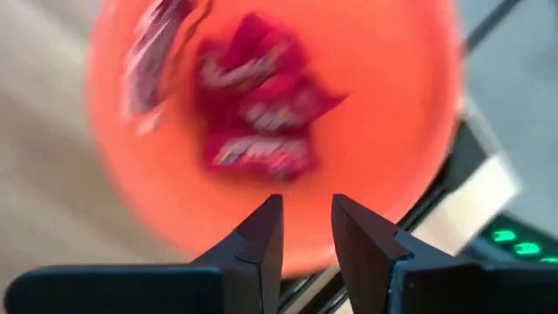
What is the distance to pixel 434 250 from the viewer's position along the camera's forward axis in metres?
0.064

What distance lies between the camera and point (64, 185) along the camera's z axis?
0.228 meters

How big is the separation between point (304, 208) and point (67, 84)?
0.198m

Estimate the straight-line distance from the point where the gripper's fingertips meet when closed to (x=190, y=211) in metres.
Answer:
0.060

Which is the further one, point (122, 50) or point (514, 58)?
point (514, 58)

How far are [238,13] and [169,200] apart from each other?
13.8 cm

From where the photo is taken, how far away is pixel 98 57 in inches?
3.84

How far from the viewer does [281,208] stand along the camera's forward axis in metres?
0.092

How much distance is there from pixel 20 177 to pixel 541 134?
2.245 metres

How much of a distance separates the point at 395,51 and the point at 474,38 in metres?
1.518

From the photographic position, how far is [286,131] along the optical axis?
7.61 inches

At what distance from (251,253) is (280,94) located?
0.447ft

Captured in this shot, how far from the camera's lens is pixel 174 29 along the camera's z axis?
12.8 cm

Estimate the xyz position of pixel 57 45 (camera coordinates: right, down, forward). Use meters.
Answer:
(-0.164, -0.080, 0.201)

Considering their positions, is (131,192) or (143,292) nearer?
(143,292)

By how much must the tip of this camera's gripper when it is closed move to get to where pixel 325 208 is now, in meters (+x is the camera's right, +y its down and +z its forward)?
(0.015, 0.014, 0.068)

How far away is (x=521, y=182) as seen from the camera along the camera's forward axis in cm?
171.5

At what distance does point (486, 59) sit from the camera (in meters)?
1.383

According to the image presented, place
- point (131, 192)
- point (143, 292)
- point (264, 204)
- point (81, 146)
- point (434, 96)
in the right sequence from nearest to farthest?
point (143, 292), point (264, 204), point (131, 192), point (434, 96), point (81, 146)

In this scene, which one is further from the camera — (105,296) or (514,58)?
(514,58)

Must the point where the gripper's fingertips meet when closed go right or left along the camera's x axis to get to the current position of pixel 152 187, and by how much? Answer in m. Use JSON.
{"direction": "left", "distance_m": 0.067}

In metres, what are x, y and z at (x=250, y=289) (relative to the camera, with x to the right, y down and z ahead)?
(-0.006, 0.023, 0.049)

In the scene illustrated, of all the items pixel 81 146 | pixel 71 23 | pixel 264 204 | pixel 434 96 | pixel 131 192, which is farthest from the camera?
pixel 81 146

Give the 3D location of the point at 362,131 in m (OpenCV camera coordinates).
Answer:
(0.055, -0.018, 0.202)

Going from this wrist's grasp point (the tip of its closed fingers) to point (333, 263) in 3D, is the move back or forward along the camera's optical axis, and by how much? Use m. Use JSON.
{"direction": "forward", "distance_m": 0.040}

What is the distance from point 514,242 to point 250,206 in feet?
5.483

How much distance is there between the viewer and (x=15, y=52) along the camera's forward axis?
19.5 centimetres
